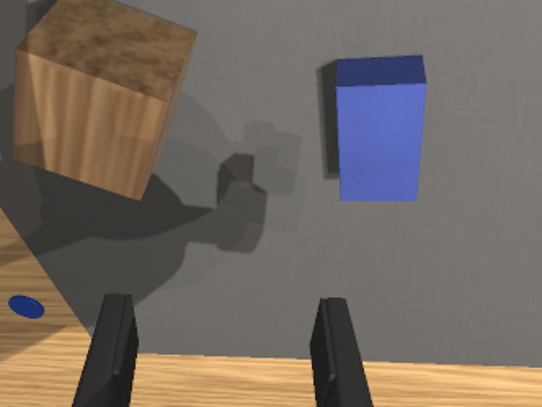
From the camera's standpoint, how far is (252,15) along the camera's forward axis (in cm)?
16.5

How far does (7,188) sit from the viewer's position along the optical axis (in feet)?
0.769

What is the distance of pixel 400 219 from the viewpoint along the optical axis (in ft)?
0.717

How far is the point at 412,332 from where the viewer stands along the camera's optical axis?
272 millimetres

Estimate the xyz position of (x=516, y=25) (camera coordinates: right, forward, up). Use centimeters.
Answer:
(7.0, 15.8, 5.1)

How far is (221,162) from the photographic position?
20.9 cm

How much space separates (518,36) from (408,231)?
0.087 metres

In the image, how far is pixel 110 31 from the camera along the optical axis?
0.155 metres

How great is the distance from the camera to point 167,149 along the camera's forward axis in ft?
0.680

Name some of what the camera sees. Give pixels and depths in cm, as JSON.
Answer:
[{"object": "coin", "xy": [26, 306], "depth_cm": 30.2}, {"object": "block", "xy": [379, 126], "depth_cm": 16.9}]

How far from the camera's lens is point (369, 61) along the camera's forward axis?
169 mm

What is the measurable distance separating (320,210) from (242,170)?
3.6 cm

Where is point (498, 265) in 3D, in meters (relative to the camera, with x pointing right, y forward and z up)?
(0.093, 0.230, -0.025)
